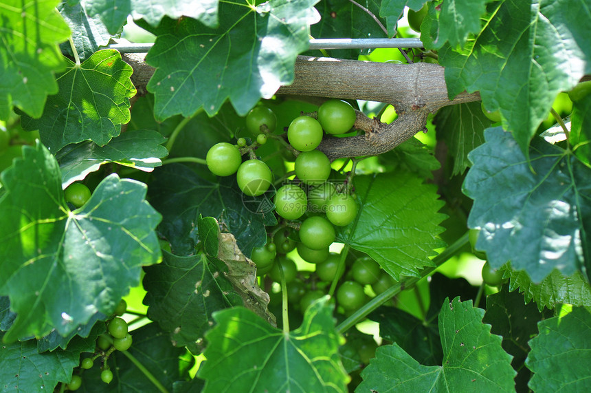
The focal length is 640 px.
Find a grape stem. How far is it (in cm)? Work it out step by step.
Pixel: (400, 286)
Opposite edges: (337, 330), (467, 239)
Size in the image = √((467 - 337)² + (330 - 239)²) = 159 px
Real size ≈ 9.4 cm
Distance = focal length × real size / size in the image = 640 × 9.4 / 159 = 37.8 cm
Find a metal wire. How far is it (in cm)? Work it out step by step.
Pixel: (313, 44)
Opposite edges: (106, 47), (420, 41)
Size in the image = √((420 - 106)² + (47 - 41)²) = 314 px
Real size ≈ 15.8 cm
Distance = focal length × real size / size in the image = 640 × 15.8 / 314 = 32.2 cm
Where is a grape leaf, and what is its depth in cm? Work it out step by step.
Pixel: (205, 202)
Opposite edges: (148, 190), (265, 230)
Size in the image = √((265 - 148)² + (230 - 190)²) = 124 px
Real size ≈ 7.3 cm
Distance = focal length × real size / size in the image = 640 × 7.3 / 124 = 37.7 cm
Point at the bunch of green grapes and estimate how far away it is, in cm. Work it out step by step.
Pixel: (104, 348)
Opposite edges: (76, 389), (126, 303)
Size in the image = √((126 - 76)² + (389 - 303)²) = 99 px
Real size ≈ 5.5 cm
Distance = focal length × real size / size in the image = 640 × 5.5 / 99 = 35.6 cm
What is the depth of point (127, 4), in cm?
30.0
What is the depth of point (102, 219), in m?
0.294
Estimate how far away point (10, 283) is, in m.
0.277
